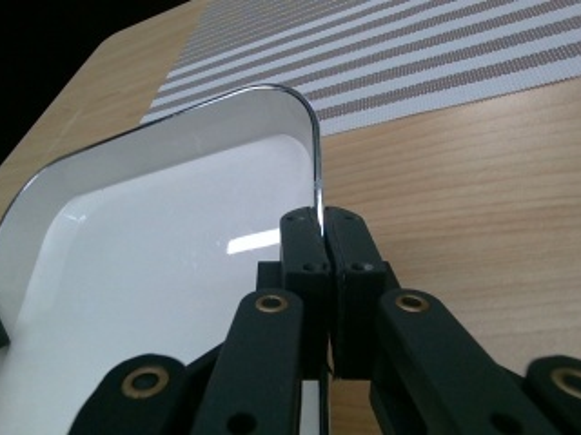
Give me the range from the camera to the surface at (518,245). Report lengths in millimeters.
139 millimeters
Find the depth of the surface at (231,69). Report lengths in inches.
12.6 inches
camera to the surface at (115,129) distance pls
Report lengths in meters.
0.338 meters
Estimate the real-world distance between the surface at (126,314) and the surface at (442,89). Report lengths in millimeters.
186 millimeters
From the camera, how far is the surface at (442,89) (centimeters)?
20.5 centimeters
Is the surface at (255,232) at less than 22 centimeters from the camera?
yep
